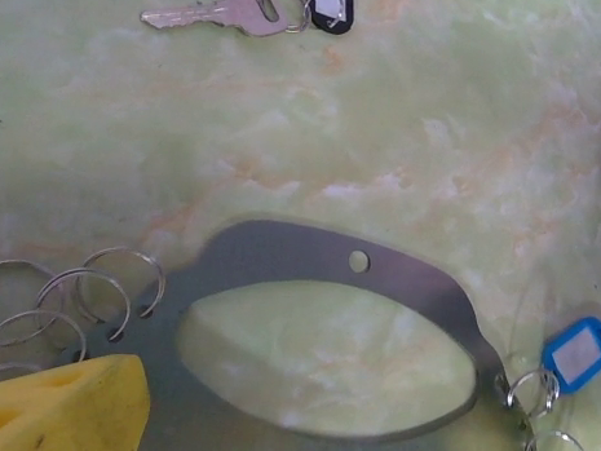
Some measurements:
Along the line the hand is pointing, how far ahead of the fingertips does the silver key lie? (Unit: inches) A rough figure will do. The along-axis distance from the fingertips to the silver key works out to 5 in.
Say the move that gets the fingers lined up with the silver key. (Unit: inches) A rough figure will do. The gripper is lined up with the silver key once it moves 2 in left and 2 in up.
